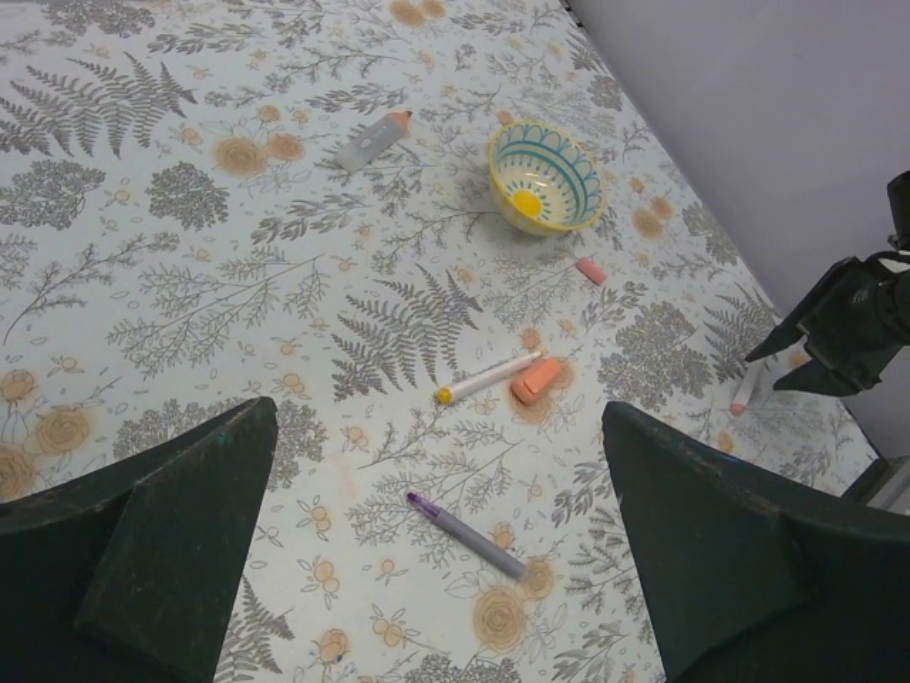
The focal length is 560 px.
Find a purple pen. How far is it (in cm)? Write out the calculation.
Position in the image: (514, 568)
Edge pixels: (407, 494), (524, 575)
Size in pixels = √((524 − 407)² + (575 − 494)²) = 142 px
Physical size ≈ 10.3 cm
Depth = focal length × physical size / size in pixels = 560 × 10.3 / 142 = 40.6 cm
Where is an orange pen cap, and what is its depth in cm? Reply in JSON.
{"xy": [538, 377], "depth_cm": 46.0}
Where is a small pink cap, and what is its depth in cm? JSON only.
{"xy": [592, 271], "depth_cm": 55.2}
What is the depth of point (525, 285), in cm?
51.9
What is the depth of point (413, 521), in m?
0.393
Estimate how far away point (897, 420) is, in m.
0.629
